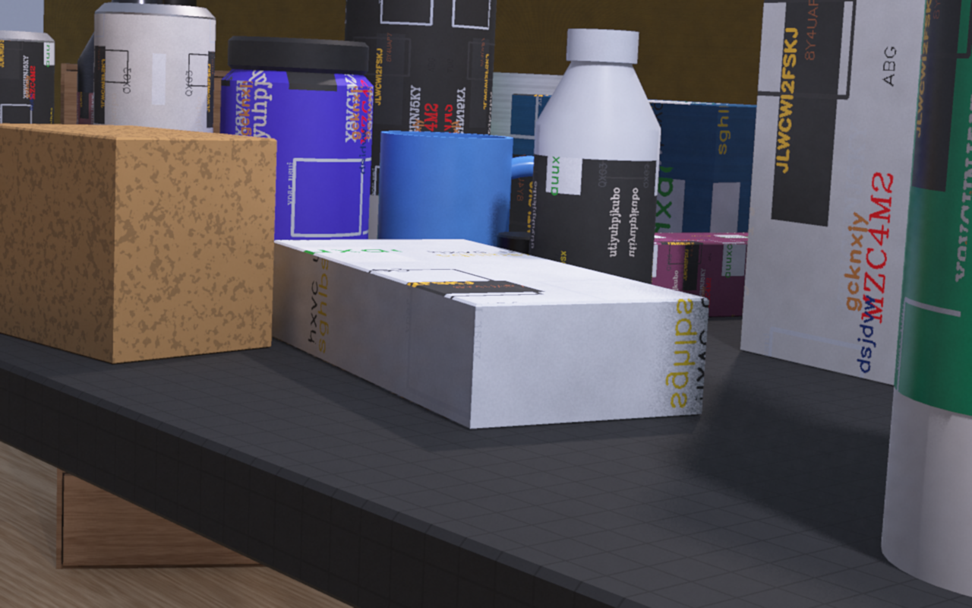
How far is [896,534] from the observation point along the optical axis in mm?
380

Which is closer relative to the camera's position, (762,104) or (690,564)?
(690,564)

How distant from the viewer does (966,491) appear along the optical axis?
0.36 m

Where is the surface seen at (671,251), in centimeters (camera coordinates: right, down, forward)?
(8.7, -2.5, 76.5)

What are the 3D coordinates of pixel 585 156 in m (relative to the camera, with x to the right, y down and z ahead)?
(0.041, -0.061, 0.668)

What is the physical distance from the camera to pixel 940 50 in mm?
362

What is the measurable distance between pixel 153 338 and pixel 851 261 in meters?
0.27

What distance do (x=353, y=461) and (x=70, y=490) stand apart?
2.04 meters

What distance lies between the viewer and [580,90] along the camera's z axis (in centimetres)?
67.3

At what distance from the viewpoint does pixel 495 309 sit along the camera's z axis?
0.50 meters

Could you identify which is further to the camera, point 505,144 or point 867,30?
point 505,144

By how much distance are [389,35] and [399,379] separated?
1.328 ft

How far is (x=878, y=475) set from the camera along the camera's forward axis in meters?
0.47

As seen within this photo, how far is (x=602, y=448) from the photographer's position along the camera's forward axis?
489 mm

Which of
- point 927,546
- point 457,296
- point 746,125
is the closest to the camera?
point 927,546

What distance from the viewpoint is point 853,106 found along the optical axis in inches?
24.67

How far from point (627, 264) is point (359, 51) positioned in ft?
0.55

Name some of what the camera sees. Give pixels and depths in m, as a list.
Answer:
- bottle (597, 162): 0.667 m
